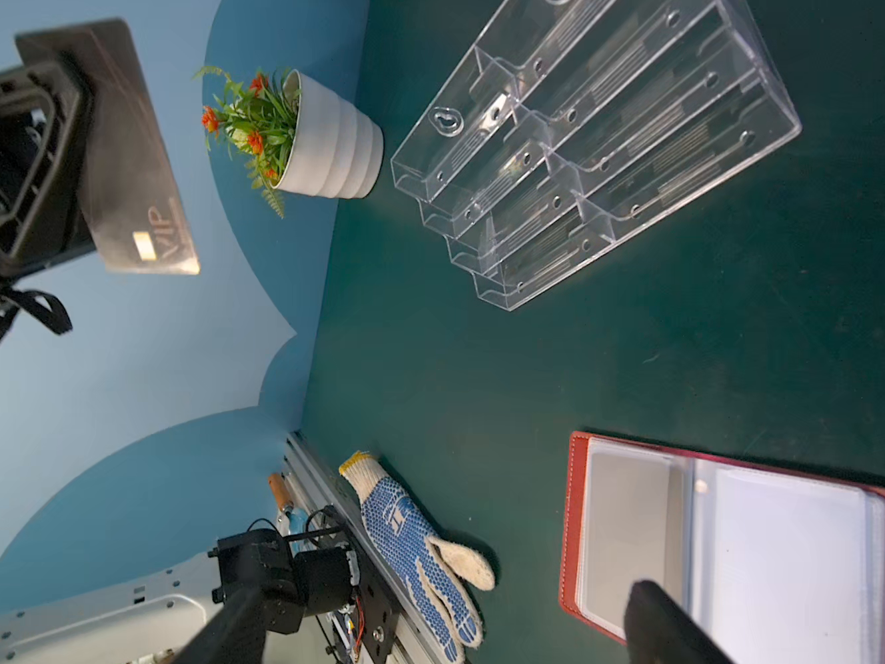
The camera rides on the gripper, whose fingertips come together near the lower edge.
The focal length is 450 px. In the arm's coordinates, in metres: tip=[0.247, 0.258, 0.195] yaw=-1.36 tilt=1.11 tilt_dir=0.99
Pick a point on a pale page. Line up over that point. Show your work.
Pale page: at (782, 581)
Spot straight below the gripper: (776, 553)
Gap right in the picture: about 0.001 m
Gap up in the picture: about -0.010 m
Picture right, in the arm's axes = (cos(yaw), sin(yaw)) = (cos(-1.36), sin(-1.36)) = (0.209, -0.978)
Picture up, in the arm's axes = (-sin(yaw), cos(yaw)) = (0.978, 0.209)
Move = gap right * picture right + gap up * picture up = 0.001 * (0.209, -0.978) + (-0.010) * (0.978, 0.209) = (-0.010, -0.003) m
Goal = tip + move = (0.247, 0.258) + (-0.010, -0.003) = (0.237, 0.255) m
Distance to move = sqrt((-0.010)^2 + (-0.003)^2) = 0.010 m
Already lined up (within 0.02 m)? 0.010 < 0.02, so yes
